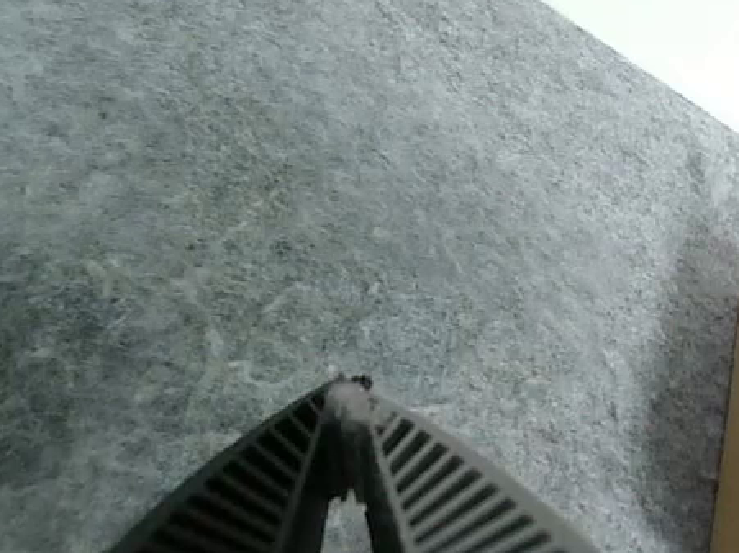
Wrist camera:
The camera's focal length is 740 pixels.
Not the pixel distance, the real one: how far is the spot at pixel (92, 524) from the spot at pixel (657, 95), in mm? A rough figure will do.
336 mm

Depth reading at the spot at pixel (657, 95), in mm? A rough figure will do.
382 mm

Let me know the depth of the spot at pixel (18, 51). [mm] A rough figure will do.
228 mm

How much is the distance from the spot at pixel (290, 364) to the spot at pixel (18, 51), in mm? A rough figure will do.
125 mm

